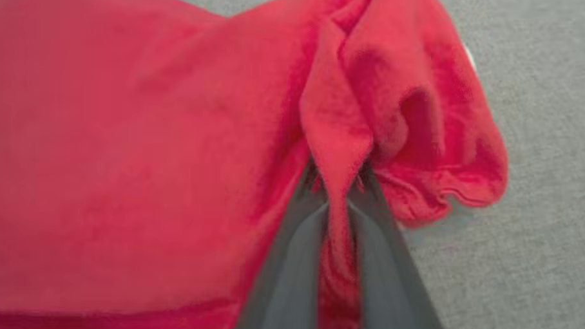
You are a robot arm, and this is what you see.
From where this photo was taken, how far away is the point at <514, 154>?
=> 13.3 cm.
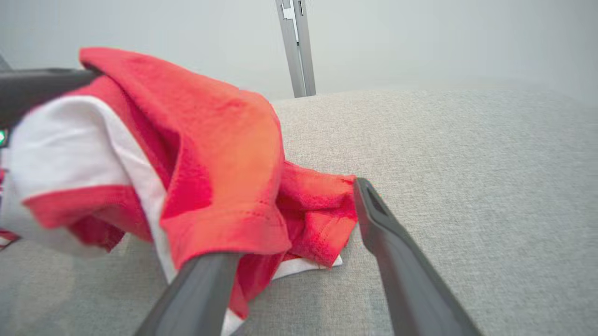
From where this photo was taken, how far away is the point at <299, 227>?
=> 17.5 cm.
